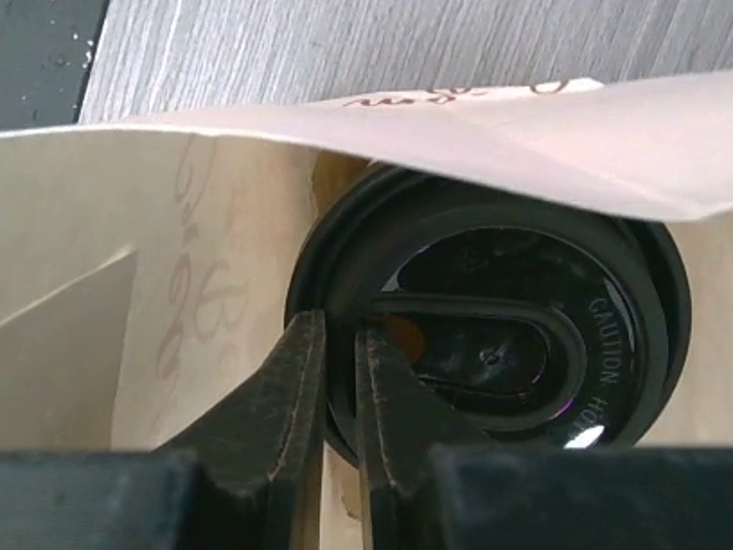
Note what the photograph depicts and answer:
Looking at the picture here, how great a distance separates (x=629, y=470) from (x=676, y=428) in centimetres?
30.2

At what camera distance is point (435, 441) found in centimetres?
8.3

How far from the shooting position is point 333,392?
0.143 meters

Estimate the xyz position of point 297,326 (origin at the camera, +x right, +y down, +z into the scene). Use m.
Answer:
(-0.013, 0.010, 0.133)

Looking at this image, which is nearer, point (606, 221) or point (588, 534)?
point (588, 534)

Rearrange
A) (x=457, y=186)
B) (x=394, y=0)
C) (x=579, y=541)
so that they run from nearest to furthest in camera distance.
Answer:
1. (x=579, y=541)
2. (x=457, y=186)
3. (x=394, y=0)

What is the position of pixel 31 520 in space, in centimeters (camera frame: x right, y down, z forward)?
(-1.5, 1.1, 3.2)

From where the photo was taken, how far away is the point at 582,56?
305mm

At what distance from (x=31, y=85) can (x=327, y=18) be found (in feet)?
0.442

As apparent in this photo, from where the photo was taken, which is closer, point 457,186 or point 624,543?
point 624,543

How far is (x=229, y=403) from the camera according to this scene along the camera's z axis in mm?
94

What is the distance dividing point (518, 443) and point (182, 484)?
4.61 inches

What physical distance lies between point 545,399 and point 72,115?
25.3 cm

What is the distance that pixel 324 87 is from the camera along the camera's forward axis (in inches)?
12.08

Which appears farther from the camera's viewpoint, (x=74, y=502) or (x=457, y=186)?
(x=457, y=186)

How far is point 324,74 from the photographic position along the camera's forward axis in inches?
12.04

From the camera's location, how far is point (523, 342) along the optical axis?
0.145 metres

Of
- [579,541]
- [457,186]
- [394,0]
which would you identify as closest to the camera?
[579,541]

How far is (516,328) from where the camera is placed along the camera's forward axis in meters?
0.144

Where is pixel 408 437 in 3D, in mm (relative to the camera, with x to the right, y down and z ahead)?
(5, 19, 84)

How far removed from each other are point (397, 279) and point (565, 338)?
0.035 m

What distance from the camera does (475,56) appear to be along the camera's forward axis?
30.5 centimetres

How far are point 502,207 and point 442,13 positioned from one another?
19.3 cm
